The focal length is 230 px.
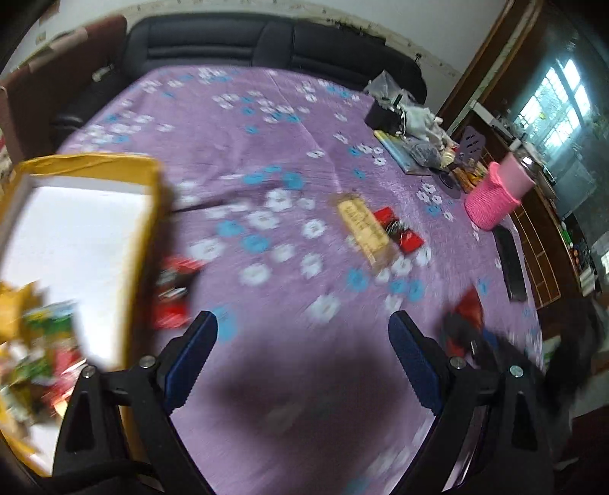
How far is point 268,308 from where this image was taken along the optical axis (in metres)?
0.18

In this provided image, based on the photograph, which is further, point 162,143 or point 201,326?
point 162,143

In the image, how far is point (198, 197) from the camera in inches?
7.70

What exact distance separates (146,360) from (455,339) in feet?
0.67

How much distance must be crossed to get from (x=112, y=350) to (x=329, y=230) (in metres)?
0.22

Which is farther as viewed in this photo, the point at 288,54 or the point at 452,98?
the point at 452,98

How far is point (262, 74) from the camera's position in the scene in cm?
37.6

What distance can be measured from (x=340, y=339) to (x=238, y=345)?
0.08m

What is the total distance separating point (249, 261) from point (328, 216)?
9.4 centimetres

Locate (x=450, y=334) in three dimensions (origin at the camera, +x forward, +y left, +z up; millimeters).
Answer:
(159, -124, -69)

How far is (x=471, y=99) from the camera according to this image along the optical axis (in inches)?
37.50

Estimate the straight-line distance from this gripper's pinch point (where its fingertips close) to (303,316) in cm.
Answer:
5.4

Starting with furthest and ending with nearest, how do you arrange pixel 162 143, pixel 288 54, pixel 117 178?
pixel 288 54
pixel 162 143
pixel 117 178

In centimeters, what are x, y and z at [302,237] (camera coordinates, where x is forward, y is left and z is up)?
(21.7, 0.0, 1.2)

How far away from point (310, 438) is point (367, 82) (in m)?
1.43

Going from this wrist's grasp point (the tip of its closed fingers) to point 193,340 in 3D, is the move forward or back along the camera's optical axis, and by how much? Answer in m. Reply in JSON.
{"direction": "back", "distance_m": 0.048}

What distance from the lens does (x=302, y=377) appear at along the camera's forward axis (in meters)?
0.16

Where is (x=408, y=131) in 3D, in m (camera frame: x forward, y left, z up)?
(0.377, -0.207, 0.230)

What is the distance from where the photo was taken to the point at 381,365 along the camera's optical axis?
0.579ft

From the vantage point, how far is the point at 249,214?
21.4 centimetres

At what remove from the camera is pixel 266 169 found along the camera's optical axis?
8.91 inches

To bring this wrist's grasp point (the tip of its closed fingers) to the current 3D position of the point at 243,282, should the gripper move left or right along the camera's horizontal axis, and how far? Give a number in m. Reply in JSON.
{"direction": "left", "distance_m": 0.046}

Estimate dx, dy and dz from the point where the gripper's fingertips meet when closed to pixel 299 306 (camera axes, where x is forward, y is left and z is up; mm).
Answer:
(54, 2, -10)

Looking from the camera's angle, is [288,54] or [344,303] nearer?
[344,303]

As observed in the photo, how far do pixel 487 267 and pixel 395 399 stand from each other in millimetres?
264

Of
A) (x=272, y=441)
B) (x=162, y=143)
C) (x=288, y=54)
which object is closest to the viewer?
(x=272, y=441)

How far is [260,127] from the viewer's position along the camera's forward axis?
288mm
